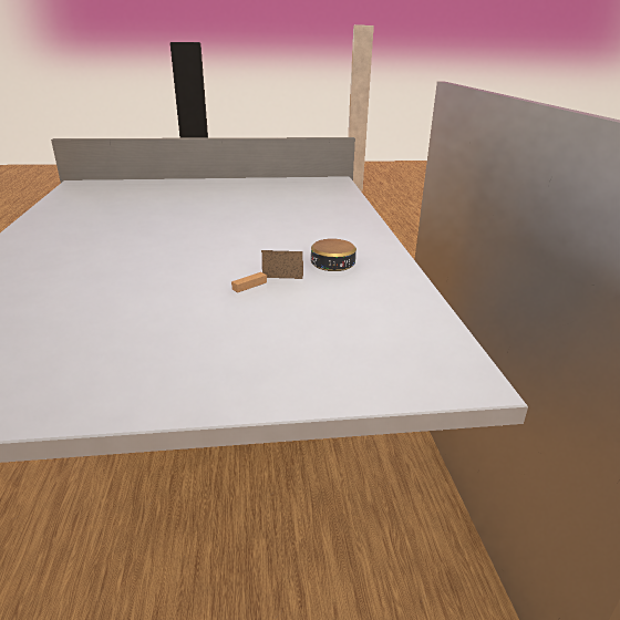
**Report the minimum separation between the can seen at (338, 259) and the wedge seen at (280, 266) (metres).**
0.036 m

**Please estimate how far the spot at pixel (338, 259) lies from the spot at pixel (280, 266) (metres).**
0.107 m

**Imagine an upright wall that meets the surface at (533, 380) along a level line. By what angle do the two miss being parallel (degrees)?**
0°

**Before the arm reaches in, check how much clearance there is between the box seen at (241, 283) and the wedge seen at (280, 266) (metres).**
0.010 m

